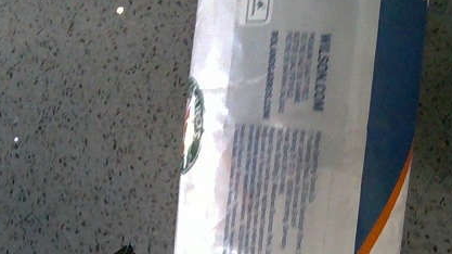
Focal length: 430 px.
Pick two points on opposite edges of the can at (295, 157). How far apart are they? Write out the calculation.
Real size ~ 6.7 cm
Edge pixels: (184, 145), (409, 170)
Size in the image = sqrt((409 - 184)**2 + (170 - 145)**2) = 226 px
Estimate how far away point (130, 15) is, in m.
0.214
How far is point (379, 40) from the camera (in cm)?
11.3
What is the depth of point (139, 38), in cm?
21.2
